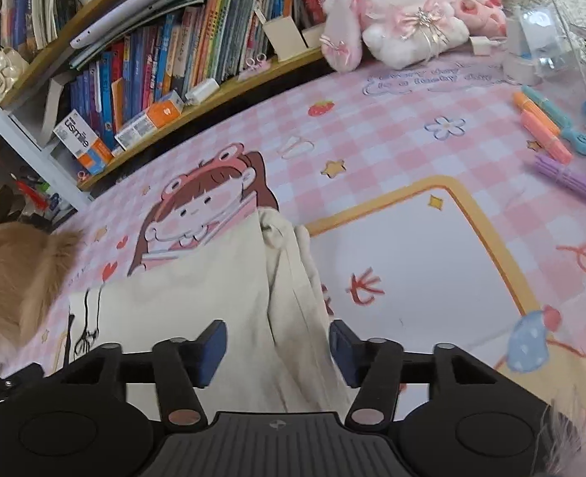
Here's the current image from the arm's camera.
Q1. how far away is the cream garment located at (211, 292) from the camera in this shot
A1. Looks like 21.7 centimetres.

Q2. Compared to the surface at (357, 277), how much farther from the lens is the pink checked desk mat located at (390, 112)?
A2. That's about 10.9 centimetres.

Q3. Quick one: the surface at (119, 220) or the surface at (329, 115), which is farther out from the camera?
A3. The surface at (119, 220) is further.

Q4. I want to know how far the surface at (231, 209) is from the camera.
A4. 32.9 centimetres.

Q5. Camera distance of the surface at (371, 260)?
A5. It's roughly 21.9 centimetres from the lens.

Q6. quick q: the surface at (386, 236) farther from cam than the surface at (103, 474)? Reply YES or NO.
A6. YES

